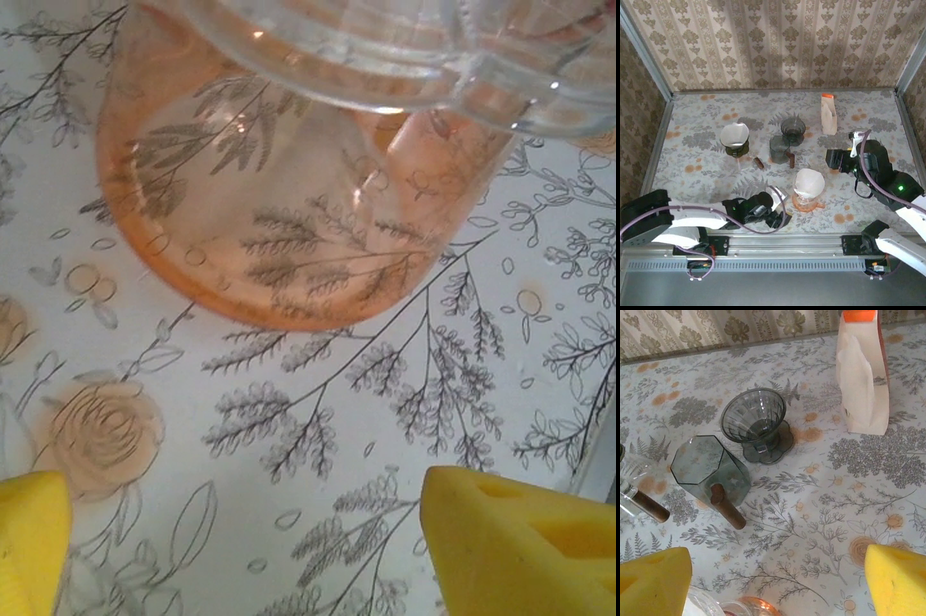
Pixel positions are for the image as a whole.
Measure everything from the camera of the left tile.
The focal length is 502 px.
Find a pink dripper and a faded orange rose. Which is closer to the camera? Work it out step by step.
Pink dripper: pixel (272, 244), depth: about 15.1 cm
Faded orange rose: pixel (95, 434), depth: about 12.3 cm
Compare the depths: 12.3 < 15.1
Answer: faded orange rose
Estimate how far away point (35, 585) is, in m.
0.079
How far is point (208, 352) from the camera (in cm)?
13.6
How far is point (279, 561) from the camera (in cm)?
12.2
